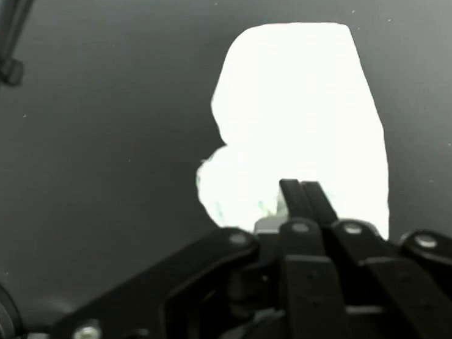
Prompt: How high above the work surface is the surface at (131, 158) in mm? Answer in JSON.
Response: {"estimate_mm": 0}

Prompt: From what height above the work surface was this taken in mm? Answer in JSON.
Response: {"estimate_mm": 315}

